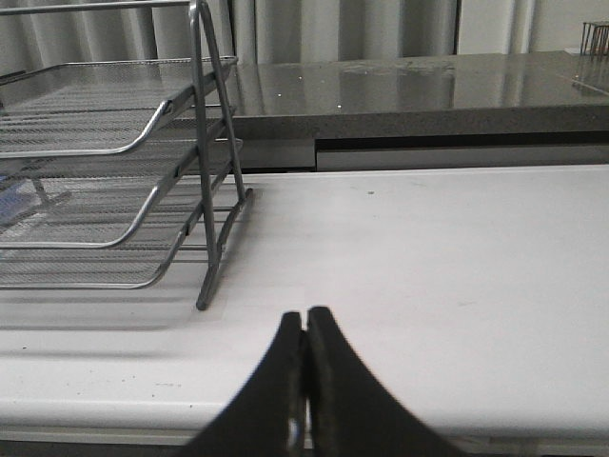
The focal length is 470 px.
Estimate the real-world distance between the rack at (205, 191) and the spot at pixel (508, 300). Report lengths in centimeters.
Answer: 30.5 cm.
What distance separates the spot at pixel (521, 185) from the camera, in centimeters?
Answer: 66.7 cm.
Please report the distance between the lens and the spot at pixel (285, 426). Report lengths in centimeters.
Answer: 6.7 cm.
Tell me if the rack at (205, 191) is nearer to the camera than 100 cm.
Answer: Yes.
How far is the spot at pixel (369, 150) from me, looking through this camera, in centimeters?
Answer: 74.0 cm.
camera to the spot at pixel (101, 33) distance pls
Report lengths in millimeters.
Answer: 1321 mm.
